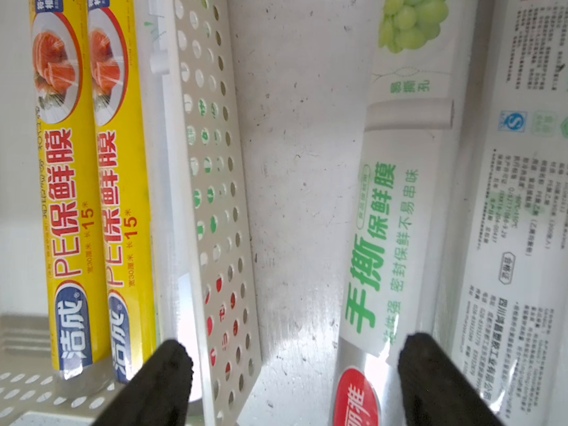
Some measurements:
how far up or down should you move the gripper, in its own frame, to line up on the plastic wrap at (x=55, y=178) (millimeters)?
In gripper coordinates, the vertical correction needed to align with the plastic wrap at (x=55, y=178) is 26mm down.
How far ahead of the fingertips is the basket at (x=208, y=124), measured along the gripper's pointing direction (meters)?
The fingertips would come level with the basket at (x=208, y=124) after a forward move of 0.113m.
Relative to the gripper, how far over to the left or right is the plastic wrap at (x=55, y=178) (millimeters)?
For the fingers to line up with the plastic wrap at (x=55, y=178), the hand should shift 154mm left.
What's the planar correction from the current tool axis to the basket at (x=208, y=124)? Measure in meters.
To center the basket at (x=208, y=124) on the tool axis, the gripper moves 0.041m left and 0.021m up.
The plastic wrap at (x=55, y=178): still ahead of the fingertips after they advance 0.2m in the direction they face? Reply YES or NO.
NO.
